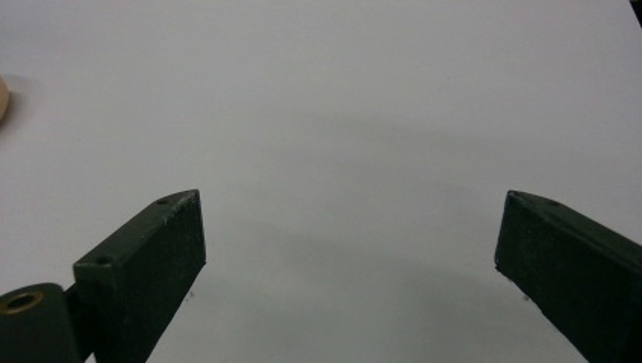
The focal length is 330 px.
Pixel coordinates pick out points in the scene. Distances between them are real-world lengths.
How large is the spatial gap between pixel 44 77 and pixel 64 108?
0.111ft

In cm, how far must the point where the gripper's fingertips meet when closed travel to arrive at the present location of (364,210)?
2.9

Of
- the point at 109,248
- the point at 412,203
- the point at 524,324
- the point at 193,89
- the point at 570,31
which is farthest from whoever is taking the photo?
the point at 570,31

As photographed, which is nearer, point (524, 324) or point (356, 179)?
point (524, 324)

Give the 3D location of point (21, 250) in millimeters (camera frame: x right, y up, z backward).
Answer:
(-122, -28, -134)

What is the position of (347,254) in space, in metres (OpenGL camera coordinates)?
(0.011, -0.029, -0.129)

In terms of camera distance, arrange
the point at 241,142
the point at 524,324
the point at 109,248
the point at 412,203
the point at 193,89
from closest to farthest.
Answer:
the point at 109,248 < the point at 524,324 < the point at 412,203 < the point at 241,142 < the point at 193,89

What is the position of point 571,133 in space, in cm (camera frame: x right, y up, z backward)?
(12.2, 2.3, -15.9)

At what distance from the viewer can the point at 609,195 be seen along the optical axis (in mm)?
140

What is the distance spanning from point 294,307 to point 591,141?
0.158m

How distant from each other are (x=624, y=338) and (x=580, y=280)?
0.036ft

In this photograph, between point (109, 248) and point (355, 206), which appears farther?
point (355, 206)

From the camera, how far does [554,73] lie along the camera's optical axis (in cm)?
18.3

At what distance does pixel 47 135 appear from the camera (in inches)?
6.60

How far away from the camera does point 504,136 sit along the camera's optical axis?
15.9 cm

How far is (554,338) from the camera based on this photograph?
11.1 centimetres

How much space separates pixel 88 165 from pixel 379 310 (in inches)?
5.81

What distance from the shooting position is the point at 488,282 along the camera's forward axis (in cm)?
12.2

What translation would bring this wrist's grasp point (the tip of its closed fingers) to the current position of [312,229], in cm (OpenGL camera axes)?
(-1.2, -1.3, -2.3)

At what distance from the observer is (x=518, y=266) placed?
8.2 centimetres

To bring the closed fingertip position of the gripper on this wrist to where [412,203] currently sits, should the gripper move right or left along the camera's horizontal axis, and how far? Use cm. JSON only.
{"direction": "right", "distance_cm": 3.0}

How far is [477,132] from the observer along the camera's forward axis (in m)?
0.161

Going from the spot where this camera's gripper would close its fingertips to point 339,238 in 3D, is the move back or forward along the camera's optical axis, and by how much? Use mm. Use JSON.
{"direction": "forward", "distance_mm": 21}

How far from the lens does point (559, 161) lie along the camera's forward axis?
150mm

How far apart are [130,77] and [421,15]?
0.607 ft

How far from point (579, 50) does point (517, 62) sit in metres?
0.041

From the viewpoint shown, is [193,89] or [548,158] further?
[193,89]
